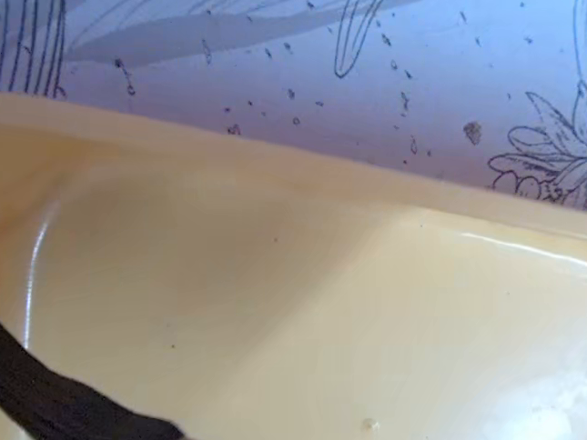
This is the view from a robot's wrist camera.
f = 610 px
The 3D distance between point [566, 391] and point [288, 292] comes to 9.4 cm.
From where the picture was taken, point [111, 7] is about 19.7 cm away.
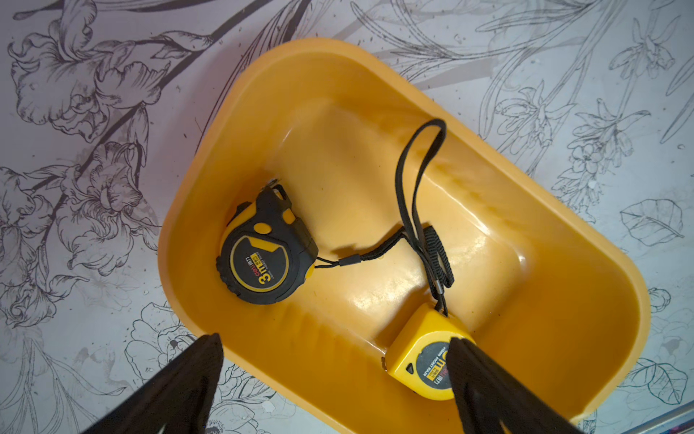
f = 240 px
The 3D distance between point [531, 195] and point [173, 341] comes to 28.0 cm.
From where the picture was taken, point [315, 334] is about 19.3 cm away.
